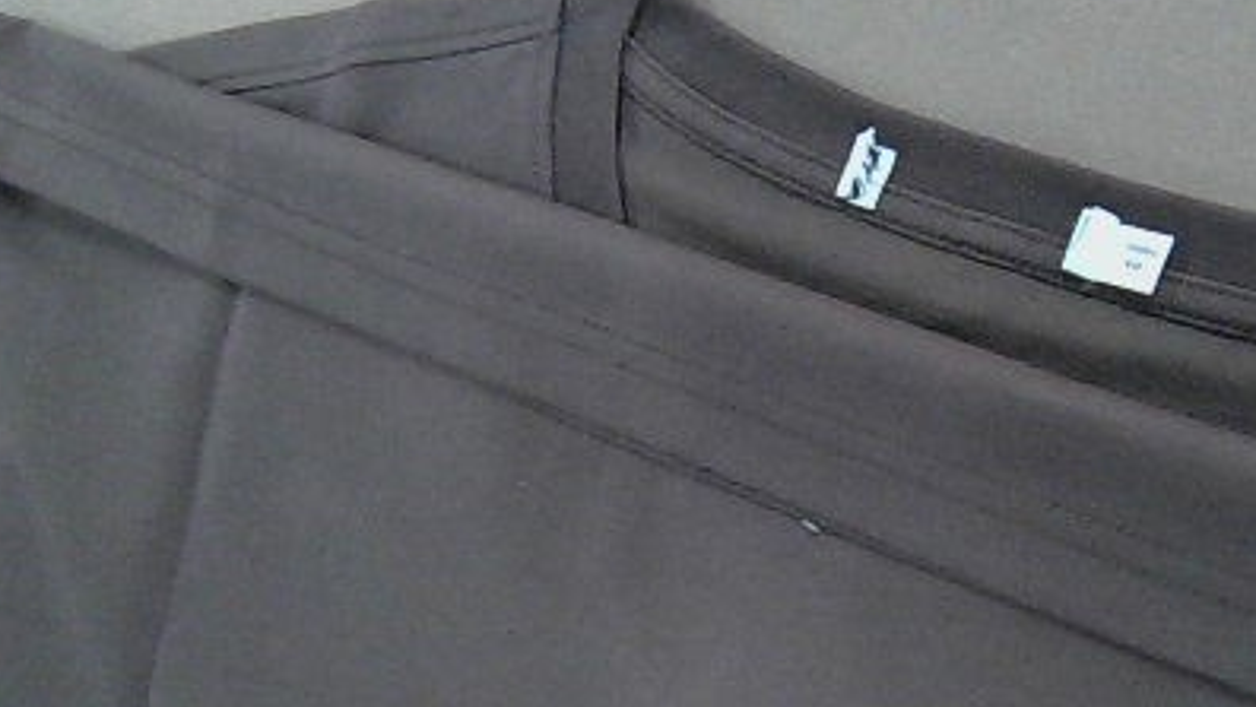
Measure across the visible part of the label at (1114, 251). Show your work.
True size ≈ 1.8 cm
Endpoints: (1074, 236), (1163, 271)
Size in the image = √((1163 - 1074)² + (271 - 236)²) = 96 px
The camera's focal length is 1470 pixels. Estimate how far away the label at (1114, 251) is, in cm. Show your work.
Depth = focal length · true size / size in the image = 1470 · 1.8 / 96 = 27.6 cm
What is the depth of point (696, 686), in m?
0.31
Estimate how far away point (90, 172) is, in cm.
35.2
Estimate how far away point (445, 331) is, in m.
0.32
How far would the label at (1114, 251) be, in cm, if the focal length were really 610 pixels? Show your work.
Depth = focal length · true size / size in the image = 610 · 1.8 / 96 = 11.4 cm
